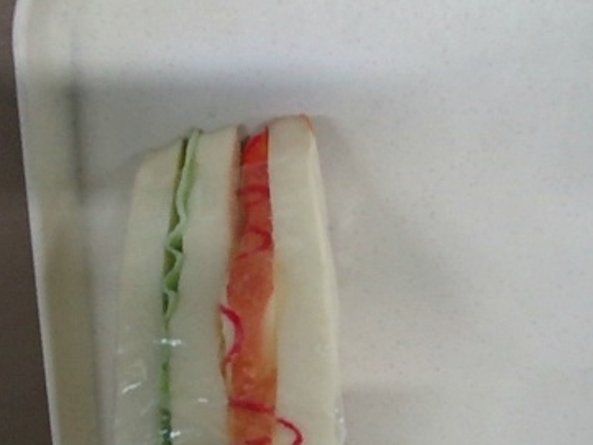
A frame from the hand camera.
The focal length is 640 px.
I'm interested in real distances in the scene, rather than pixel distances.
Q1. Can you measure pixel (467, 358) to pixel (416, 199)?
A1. 5.6 cm.

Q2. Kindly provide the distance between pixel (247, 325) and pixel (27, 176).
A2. 8.8 cm.

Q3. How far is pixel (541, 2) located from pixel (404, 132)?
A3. 5.0 cm.

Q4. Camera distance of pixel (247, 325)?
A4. 13.2 cm.

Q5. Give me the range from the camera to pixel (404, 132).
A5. 18.3 cm.

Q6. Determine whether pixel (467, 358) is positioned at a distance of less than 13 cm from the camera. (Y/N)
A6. N.

